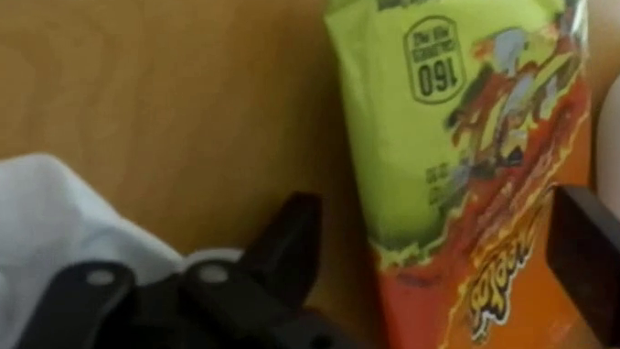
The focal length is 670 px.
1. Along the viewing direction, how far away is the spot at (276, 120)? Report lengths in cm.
About 15.3 cm.
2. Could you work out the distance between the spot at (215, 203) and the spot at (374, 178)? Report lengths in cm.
About 3.6 cm.
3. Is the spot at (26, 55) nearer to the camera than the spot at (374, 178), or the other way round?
The spot at (26, 55).
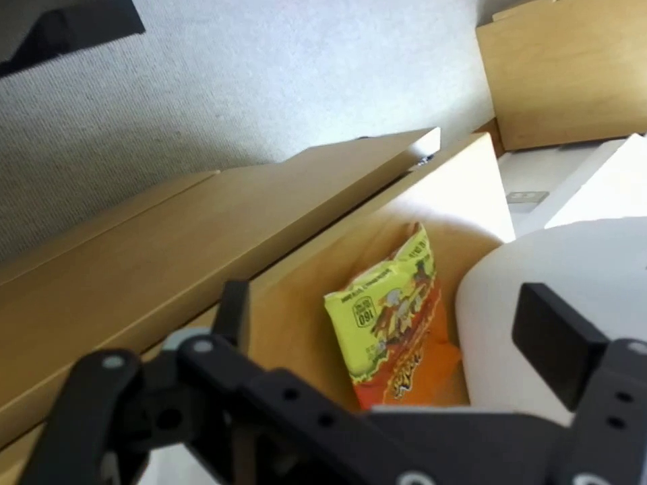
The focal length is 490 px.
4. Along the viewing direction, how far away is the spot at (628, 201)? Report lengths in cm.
About 113.1 cm.
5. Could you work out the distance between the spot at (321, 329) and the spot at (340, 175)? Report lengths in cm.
About 16.6 cm.
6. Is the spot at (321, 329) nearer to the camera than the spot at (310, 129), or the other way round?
The spot at (321, 329).
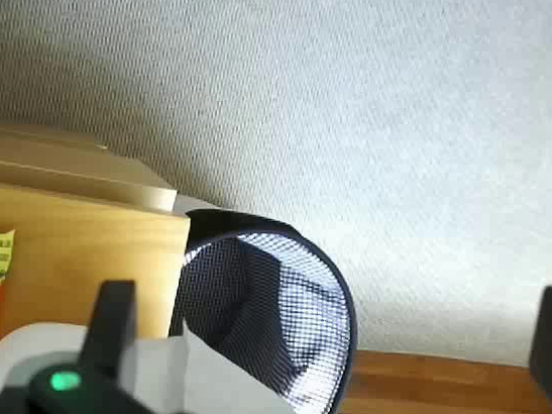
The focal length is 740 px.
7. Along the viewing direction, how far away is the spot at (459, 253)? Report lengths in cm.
About 153.6 cm.
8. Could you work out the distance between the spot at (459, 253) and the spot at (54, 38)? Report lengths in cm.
About 88.6 cm.
